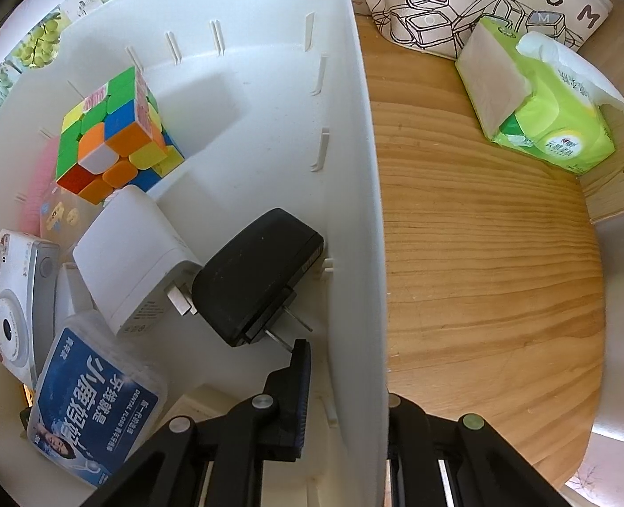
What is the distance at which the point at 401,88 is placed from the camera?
8.44 inches

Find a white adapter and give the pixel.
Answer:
[133, 258]

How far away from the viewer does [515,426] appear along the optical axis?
0.149m

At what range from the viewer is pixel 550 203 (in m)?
0.195

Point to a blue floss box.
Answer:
(93,404)

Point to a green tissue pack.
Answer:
[545, 112]

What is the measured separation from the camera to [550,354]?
161mm

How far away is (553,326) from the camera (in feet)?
0.548

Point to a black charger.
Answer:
[253,276]

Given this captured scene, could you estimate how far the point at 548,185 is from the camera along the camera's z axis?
200 millimetres

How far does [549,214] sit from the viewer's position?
0.193 m
